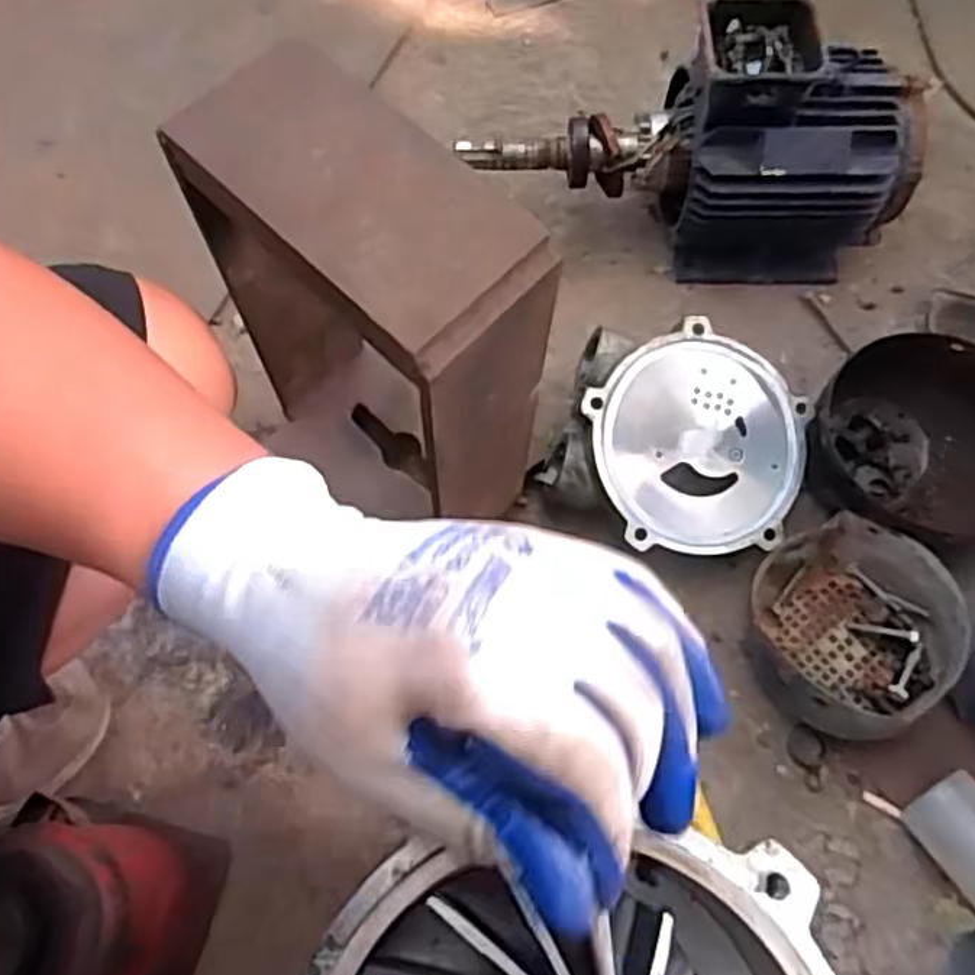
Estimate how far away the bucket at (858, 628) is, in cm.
76.6
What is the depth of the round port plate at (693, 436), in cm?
78.9
